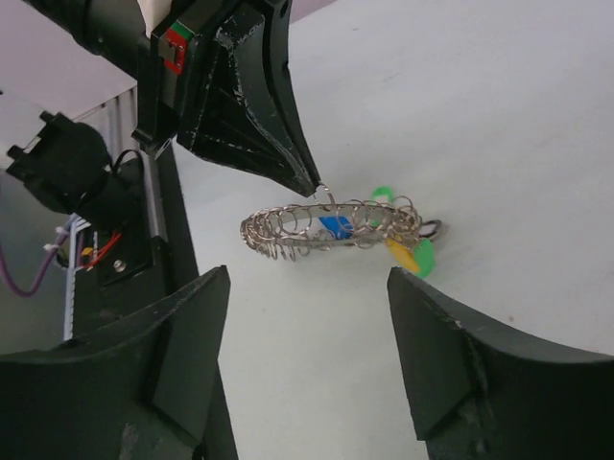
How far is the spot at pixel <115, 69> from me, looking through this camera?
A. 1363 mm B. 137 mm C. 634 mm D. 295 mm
C.
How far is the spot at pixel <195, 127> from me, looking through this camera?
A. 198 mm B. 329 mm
A.
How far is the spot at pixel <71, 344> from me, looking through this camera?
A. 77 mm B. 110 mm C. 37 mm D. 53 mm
A.
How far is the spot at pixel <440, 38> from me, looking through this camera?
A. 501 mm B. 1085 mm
A.
